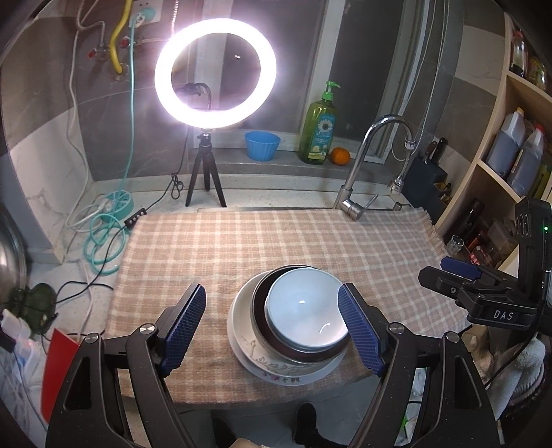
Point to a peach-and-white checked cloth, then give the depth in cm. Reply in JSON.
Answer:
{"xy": [276, 241], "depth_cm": 46.9}

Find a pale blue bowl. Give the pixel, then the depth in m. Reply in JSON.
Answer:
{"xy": [307, 310], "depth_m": 0.244}

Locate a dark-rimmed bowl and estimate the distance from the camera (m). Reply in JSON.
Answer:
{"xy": [304, 357], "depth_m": 0.203}

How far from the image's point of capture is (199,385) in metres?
0.237

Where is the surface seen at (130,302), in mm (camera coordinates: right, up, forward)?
(-258, -132, 305)

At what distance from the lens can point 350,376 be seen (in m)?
0.276

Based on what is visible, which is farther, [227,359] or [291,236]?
[291,236]

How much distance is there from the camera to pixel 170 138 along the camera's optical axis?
501 millimetres

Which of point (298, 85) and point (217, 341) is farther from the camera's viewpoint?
point (298, 85)

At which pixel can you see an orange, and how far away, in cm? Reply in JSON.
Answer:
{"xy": [341, 155], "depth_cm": 67.4}

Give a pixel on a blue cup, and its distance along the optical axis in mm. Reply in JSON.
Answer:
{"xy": [262, 145], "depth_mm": 581}

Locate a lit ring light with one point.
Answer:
[216,73]

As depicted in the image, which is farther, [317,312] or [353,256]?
[353,256]

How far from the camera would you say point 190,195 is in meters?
0.538

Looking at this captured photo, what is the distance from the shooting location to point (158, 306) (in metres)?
0.315

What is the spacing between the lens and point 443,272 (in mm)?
134

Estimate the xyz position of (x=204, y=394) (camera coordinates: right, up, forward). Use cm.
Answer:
(-9.9, -24.2, 22.9)

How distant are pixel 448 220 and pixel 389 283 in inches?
15.01

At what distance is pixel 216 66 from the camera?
1.546 ft

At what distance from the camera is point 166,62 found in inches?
10.83

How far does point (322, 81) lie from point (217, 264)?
637 mm

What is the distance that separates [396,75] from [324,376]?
99.8 centimetres

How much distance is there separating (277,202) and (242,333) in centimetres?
43.1
